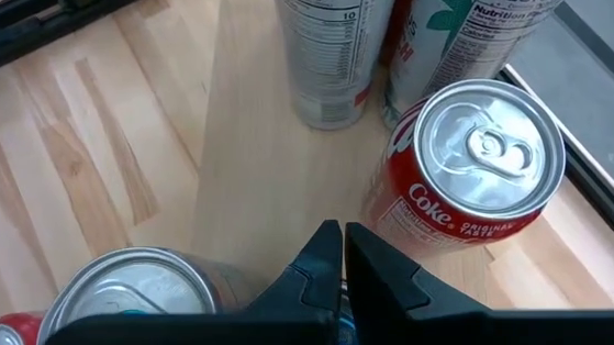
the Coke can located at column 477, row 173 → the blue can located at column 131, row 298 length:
12.0 centimetres
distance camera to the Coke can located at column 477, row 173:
12.5 centimetres
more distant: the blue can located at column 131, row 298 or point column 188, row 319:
The blue can located at column 131, row 298
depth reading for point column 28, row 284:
38.2 centimetres
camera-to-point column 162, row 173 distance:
41.4 centimetres
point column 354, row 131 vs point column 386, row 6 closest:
Point column 386, row 6
